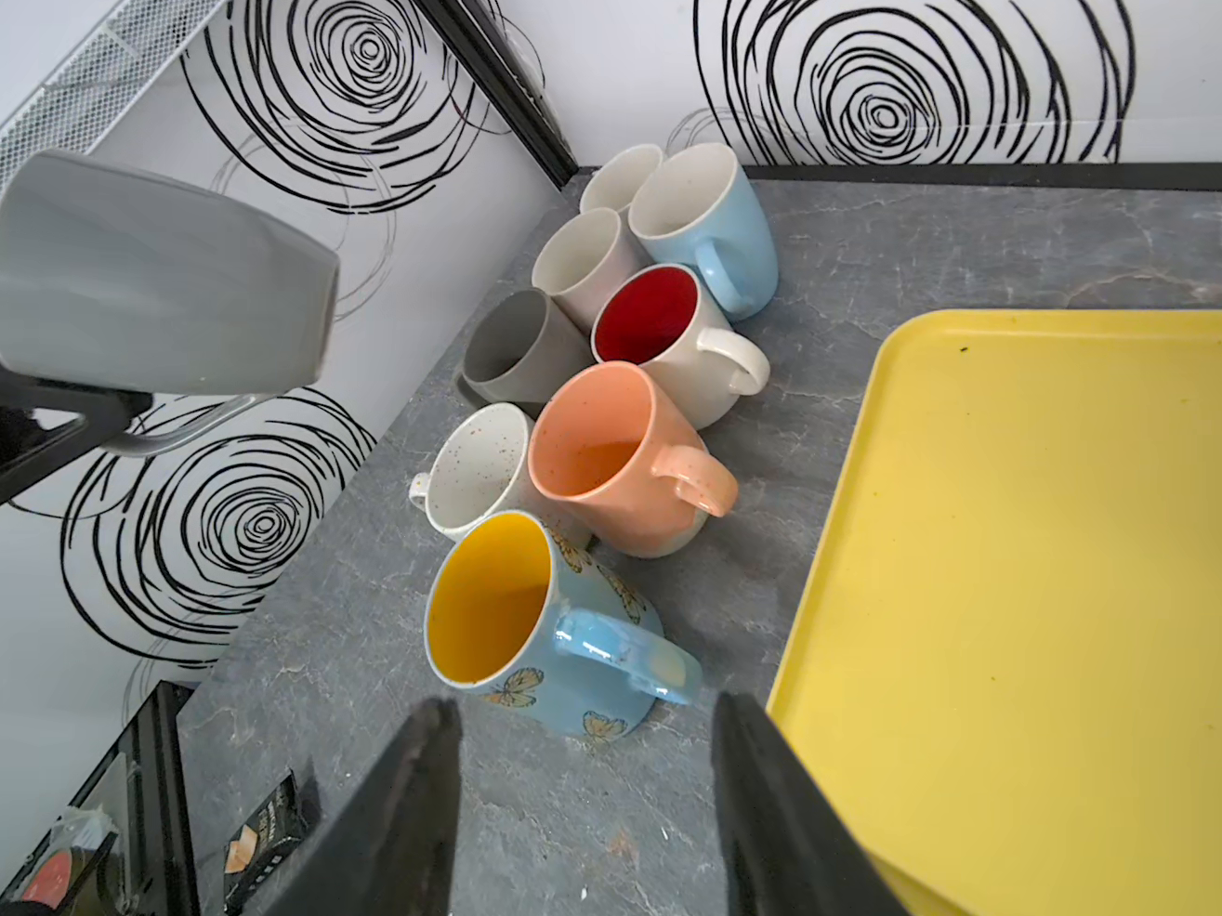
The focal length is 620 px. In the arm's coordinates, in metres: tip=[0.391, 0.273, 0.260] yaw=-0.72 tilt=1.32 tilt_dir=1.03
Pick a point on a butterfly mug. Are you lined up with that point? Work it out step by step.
Butterfly mug: at (545, 638)
Going straight down, the gripper lands at: (936, 915)
Offset right in the picture ~ -0.112 m
Offset up in the picture ~ 0.091 m
Picture right, in the arm's axes = (cos(yaw), sin(yaw)) = (cos(-0.72), sin(-0.72)) = (0.752, -0.659)
Picture up, in the arm's axes = (-sin(yaw), cos(yaw)) = (0.659, 0.752)
Move = offset right * picture right + offset up * picture up = -0.112 * (0.752, -0.659) + 0.091 * (0.659, 0.752) = (-0.024, 0.142) m
Target = tip + move = (0.391, 0.273) + (-0.024, 0.142) = (0.367, 0.415) m
Length of the move = sqrt((-0.024)**2 + 0.142**2) = 0.144 m
Lined up (within 0.02 m)? 0.144 >= 0.02, so no
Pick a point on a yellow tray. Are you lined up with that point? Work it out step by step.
Yellow tray: at (1134, 696)
Going straight down, the gripper lands at: (936, 915)
Offset right in the picture ~ 0.095 m
Offset up in the picture ~ 0.055 m
Picture right, in the arm's axes = (cos(yaw), sin(yaw)) = (cos(-0.72), sin(-0.72)) = (0.752, -0.659)
Picture up, in the arm's axes = (-sin(yaw), cos(yaw)) = (0.659, 0.752)
Move = offset right * picture right + offset up * picture up = 0.095 * (0.752, -0.659) + 0.055 * (0.659, 0.752) = (0.108, -0.021) m
Target = tip + move = (0.391, 0.273) + (0.108, -0.021) = (0.499, 0.252) m
Length of the move = sqrt(0.108**2 + (-0.021)**2) = 0.110 m
Lined up (within 0.02 m)? 0.110 >= 0.02, so no
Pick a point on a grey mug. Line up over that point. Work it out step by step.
Grey mug: at (149, 286)
Going straight down, the gripper lands at: (936, 915)
Offset right in the picture ~ -0.141 m
Offset up in the picture ~ 0.144 m
Picture right, in the arm's axes = (cos(yaw), sin(yaw)) = (cos(-0.72), sin(-0.72)) = (0.752, -0.659)
Picture up, in the arm's axes = (-sin(yaw), cos(yaw)) = (0.659, 0.752)
Move = offset right * picture right + offset up * picture up = -0.141 * (0.752, -0.659) + 0.144 * (0.659, 0.752) = (-0.011, 0.201) m
Target = tip + move = (0.391, 0.273) + (-0.011, 0.201) = (0.380, 0.474) m
Length of the move = sqrt((-0.011)**2 + 0.201**2) = 0.201 m
Already lined up (within 0.02 m)? 0.201 >= 0.02, so no
